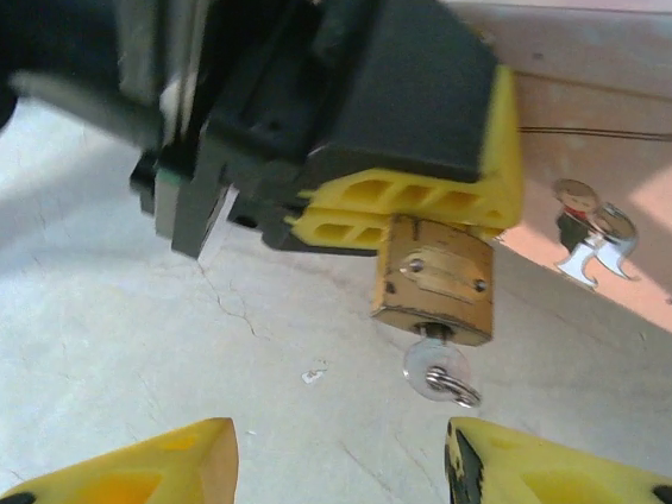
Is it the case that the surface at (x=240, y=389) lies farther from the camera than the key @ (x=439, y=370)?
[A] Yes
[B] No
[A]
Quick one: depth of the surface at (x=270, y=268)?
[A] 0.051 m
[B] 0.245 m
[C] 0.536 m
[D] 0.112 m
[B]
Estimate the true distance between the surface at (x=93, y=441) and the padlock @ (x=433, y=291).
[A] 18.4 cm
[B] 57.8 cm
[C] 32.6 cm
[A]
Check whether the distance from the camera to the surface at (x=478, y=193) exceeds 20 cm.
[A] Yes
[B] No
[B]
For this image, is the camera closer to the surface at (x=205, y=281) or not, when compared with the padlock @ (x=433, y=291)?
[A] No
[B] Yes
[A]
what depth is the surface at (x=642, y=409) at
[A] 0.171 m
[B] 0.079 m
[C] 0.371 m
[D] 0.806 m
[A]
